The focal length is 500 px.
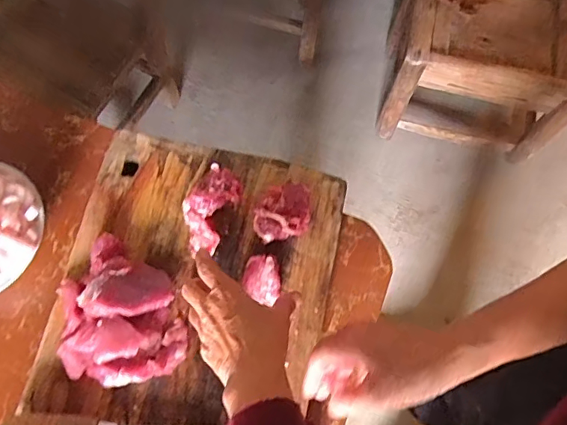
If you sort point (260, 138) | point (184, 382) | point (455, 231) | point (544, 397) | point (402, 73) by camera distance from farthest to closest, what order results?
point (260, 138), point (455, 231), point (402, 73), point (184, 382), point (544, 397)

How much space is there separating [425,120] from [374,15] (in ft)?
1.410

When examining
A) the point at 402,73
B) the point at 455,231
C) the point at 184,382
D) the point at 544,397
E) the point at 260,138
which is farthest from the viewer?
the point at 260,138

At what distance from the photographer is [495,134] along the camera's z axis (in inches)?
50.36

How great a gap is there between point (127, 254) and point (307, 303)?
0.645 ft

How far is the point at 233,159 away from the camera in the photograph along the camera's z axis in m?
0.564

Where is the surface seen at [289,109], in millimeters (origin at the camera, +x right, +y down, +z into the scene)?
(17, -275, 1329)

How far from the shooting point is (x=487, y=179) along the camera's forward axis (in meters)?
1.248

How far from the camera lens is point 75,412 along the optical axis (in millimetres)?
480

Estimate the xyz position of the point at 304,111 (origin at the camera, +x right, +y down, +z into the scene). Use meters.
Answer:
(0.055, -0.270, 1.332)

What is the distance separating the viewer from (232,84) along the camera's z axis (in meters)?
1.309

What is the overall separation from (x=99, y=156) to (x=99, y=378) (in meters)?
0.260

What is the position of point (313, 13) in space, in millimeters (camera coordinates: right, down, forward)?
(68, -457, 1142)

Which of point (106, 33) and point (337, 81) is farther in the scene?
point (337, 81)

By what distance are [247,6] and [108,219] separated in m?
0.803

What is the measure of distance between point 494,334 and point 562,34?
923 millimetres

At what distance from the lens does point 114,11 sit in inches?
41.04

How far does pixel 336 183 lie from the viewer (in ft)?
1.843

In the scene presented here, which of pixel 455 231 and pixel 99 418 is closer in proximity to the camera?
pixel 99 418

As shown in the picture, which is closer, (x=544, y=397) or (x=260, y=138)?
(x=544, y=397)

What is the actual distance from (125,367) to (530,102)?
3.124 ft

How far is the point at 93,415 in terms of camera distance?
1.566ft

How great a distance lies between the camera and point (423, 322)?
1153 millimetres
